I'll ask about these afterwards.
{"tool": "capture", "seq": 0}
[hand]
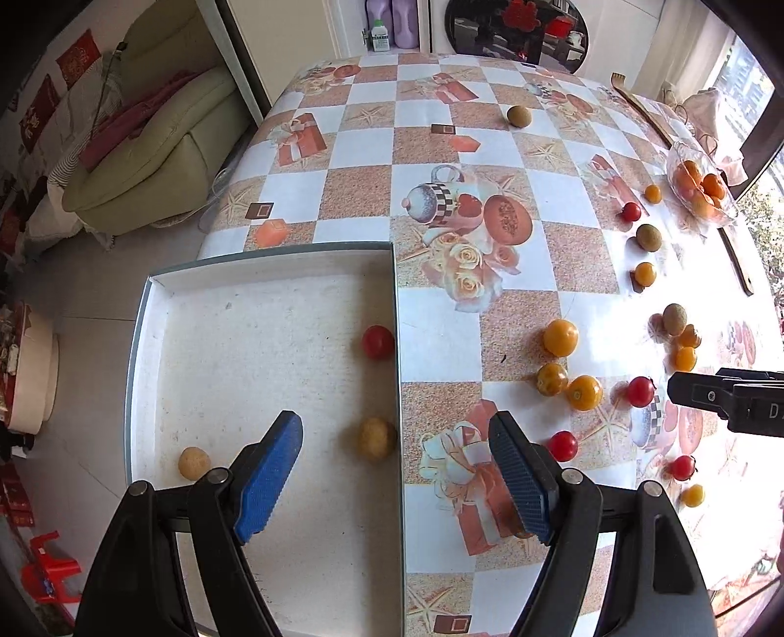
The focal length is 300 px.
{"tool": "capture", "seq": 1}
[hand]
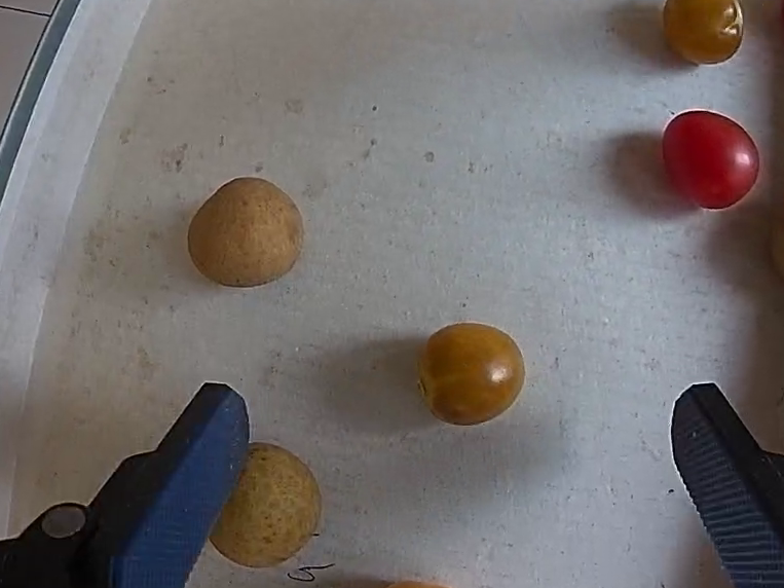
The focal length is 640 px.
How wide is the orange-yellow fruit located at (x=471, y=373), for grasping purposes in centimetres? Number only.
2.2
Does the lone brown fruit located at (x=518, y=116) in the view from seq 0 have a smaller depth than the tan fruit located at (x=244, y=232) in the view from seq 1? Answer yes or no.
No.
